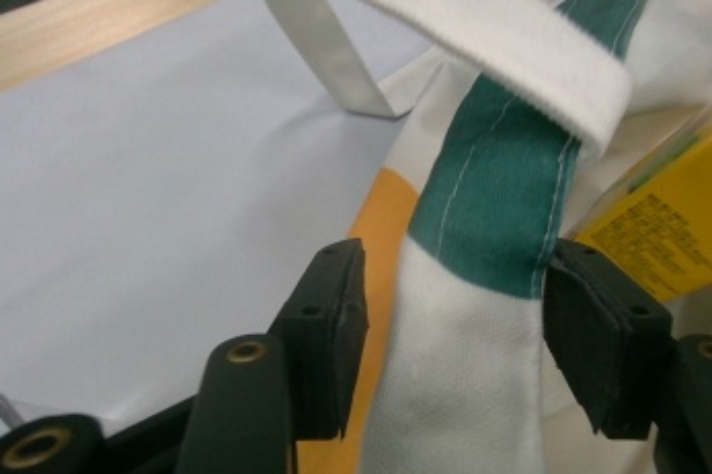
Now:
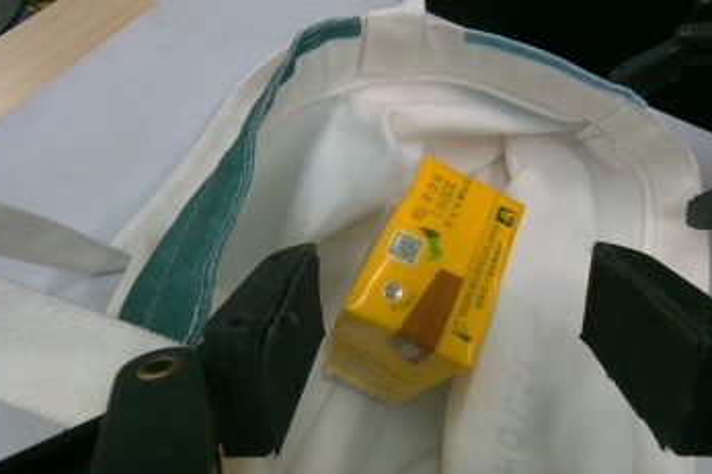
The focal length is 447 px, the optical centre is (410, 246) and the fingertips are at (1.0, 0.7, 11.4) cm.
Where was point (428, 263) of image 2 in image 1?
out of view
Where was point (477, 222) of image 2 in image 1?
out of view
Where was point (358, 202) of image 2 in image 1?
[666, 87]
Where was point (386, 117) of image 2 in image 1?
out of view
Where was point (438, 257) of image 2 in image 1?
out of view
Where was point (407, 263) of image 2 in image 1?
out of view
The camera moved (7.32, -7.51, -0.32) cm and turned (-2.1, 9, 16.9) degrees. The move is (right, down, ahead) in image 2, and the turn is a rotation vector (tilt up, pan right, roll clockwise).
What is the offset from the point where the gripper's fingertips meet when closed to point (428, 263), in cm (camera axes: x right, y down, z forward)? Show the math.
Match in image 1: out of view, so can't triangulate
Estimated depth ≈ 13.9 cm
Right of the camera = (x - centre x) · depth / focal length = (428 - 410) · 13.9 / 447 = 0.6 cm
Down from the camera = (y - centre y) · depth / focal length = (263 - 246) · 13.9 / 447 = 0.5 cm
From the fingertips = (right, down, depth) - fingertips = (0.6, 0.5, 13.9) - (1.0, 0.7, 11.4) = (-0.4, -0.2, 2.5) cm
Between the fingers? no
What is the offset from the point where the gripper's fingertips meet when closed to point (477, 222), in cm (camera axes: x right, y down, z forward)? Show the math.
Match in image 1: out of view, so can't triangulate
Estimated depth ≈ 15.0 cm
Right of the camera = (x - centre x) · depth / focal length = (477 - 410) · 15.0 / 447 = 2.2 cm
Down from the camera = (y - centre y) · depth / focal length = (222 - 246) · 15.0 / 447 = -0.8 cm
From the fingertips = (right, down, depth) - fingertips = (2.2, -0.8, 15.0) - (1.0, 0.7, 11.4) = (1.2, -1.5, 3.6) cm
Between the fingers? no
